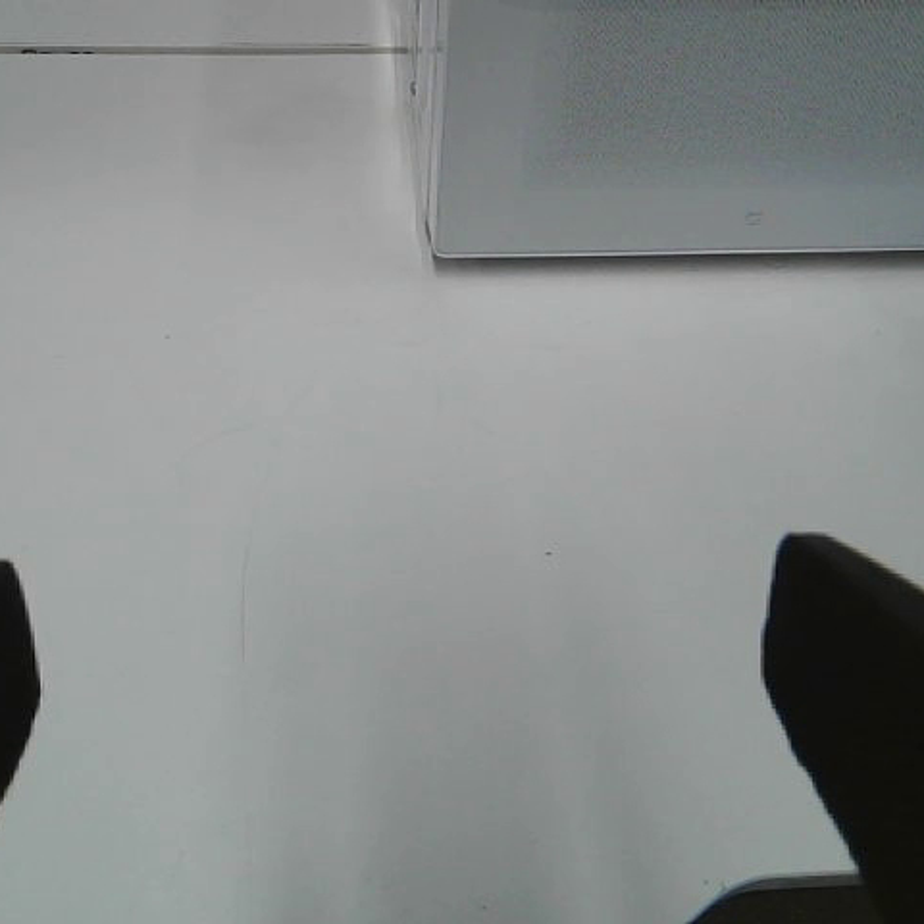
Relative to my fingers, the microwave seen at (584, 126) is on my right.
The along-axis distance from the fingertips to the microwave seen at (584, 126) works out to 14.4 in.
